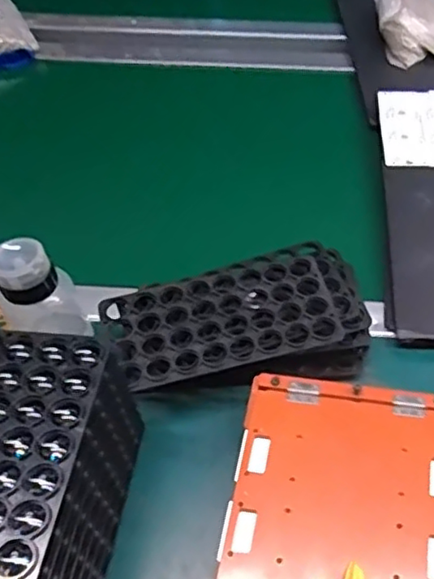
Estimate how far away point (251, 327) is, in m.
0.53
